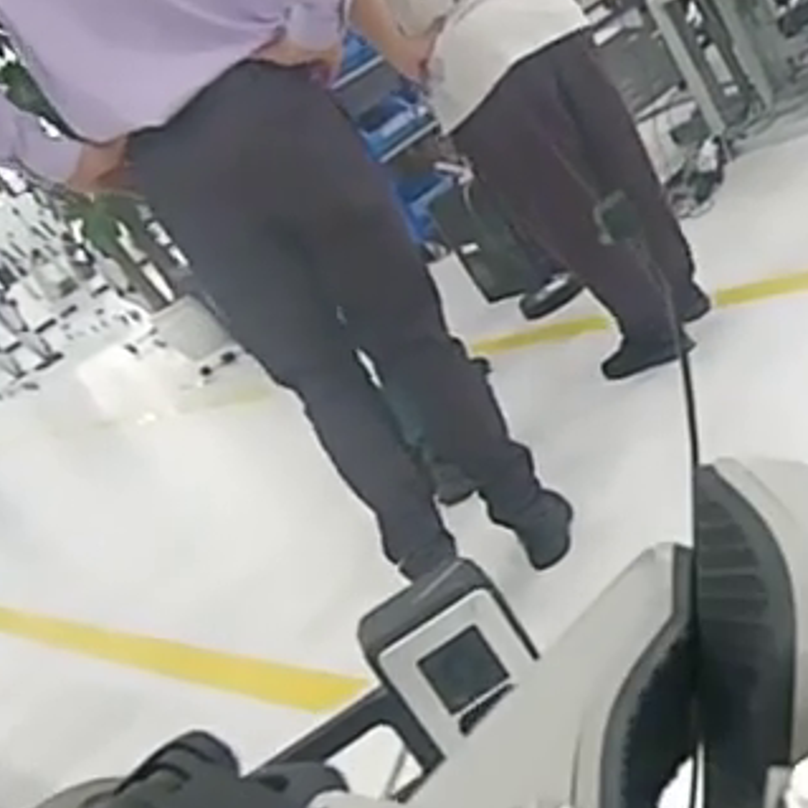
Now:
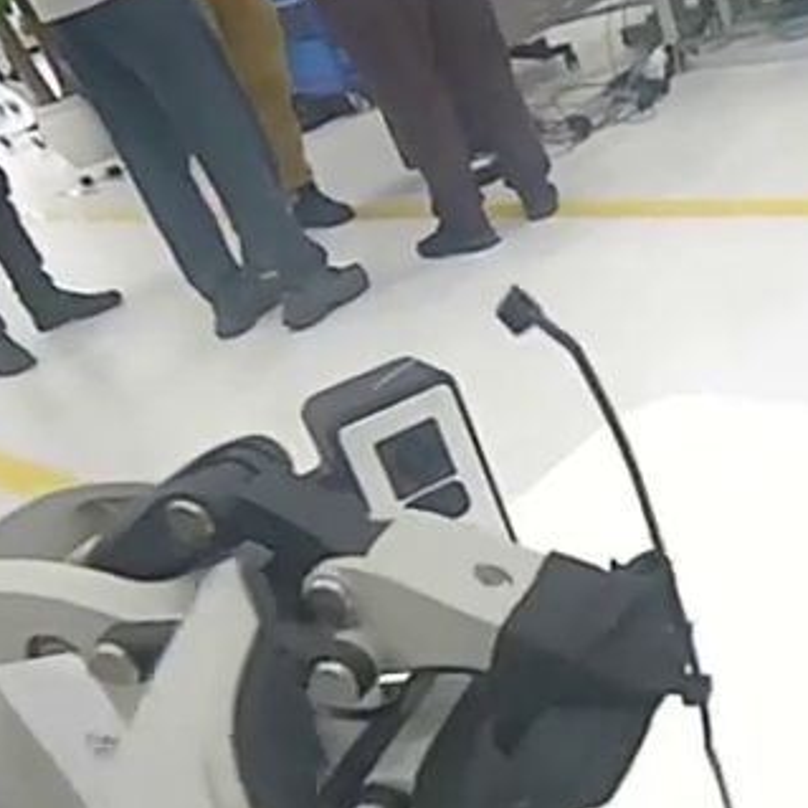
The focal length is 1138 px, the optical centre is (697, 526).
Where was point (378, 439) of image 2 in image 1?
[420, 656]
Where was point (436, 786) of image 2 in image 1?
moved
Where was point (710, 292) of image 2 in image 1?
[796, 367]
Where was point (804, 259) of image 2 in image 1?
out of view
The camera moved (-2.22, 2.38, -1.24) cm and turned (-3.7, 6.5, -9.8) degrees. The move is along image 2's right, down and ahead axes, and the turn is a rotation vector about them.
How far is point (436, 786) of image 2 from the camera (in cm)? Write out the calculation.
Match in image 1: it moved, so can't triangulate
Depth ≈ 17.6 cm
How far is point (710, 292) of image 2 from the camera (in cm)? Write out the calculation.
Match in image 1: (796, 367)
Lens distortion: small
With the camera's turn undone = (796, 367) rotated by (3.7, -6.5, 9.8) degrees = (700, 301)
Disparity in x = 700 − 710 = -10 px
Pixels from centre = 700 − 697 = 3 px
Depth = (focal length × move right − pixels from centre × move ahead) / disparity = (1138 × (-2.22) − 3 × (-1.24)) / (-10) = (-2526.36 − (-3.72)) / (-10) = -2522.64 / (-10) = 252.3 cm
